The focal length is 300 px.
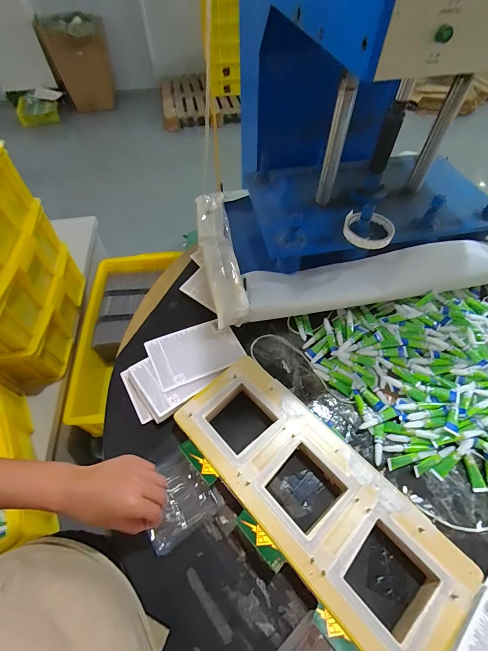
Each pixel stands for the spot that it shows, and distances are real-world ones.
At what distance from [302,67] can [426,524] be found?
91.5 cm

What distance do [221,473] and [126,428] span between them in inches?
9.50

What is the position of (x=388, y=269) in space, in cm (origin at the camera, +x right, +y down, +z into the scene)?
(27.6, -10.7, 56.9)

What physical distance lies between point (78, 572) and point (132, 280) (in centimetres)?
81.9

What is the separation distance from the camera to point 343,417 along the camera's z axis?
51.7 centimetres

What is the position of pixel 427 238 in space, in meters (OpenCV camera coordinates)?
(0.356, -0.169, 0.579)

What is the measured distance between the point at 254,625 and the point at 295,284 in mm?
508

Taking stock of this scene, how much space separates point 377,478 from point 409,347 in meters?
0.24

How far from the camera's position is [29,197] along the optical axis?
2.327ft

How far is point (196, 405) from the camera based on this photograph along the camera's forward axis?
0.49 metres

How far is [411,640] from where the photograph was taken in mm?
336

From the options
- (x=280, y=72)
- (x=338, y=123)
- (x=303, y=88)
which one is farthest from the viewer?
(x=303, y=88)

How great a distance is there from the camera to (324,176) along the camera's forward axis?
57.7 cm

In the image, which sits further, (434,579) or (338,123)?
(338,123)

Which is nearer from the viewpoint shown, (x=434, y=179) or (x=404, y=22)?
(x=404, y=22)

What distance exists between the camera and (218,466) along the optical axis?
44.2 cm

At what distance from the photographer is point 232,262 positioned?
587 mm

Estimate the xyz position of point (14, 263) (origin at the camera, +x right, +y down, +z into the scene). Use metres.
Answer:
(-0.476, -0.129, 0.618)

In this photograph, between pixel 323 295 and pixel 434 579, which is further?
pixel 323 295

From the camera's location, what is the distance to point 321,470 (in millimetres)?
466

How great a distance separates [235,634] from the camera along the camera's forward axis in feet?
1.20

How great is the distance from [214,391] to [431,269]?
46.6 cm

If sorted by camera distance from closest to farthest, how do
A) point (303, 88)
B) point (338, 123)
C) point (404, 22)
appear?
point (404, 22)
point (338, 123)
point (303, 88)
